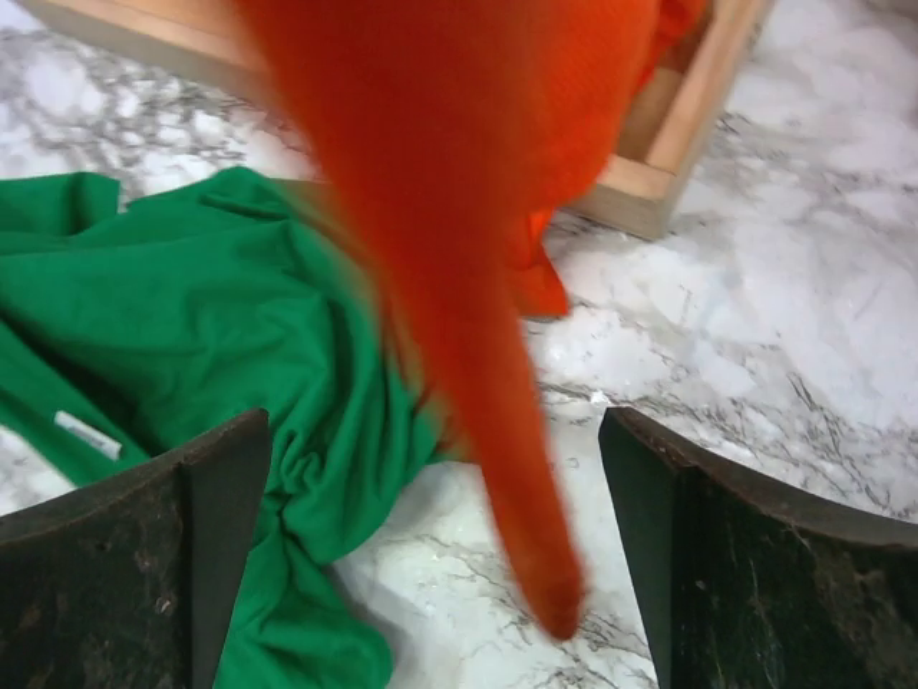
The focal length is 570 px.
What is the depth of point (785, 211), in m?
0.290
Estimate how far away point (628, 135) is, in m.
0.296
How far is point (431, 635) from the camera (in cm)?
30.9
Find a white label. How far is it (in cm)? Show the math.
Pixel: (68, 422)
Endpoints: (56, 413), (119, 453)
Size in the image = √((119 − 56)² + (453 − 413)²) = 75 px
True size ≈ 3.8 cm
Depth = focal length × true size ÷ size in the image = 570 × 3.8 ÷ 75 = 28.9 cm
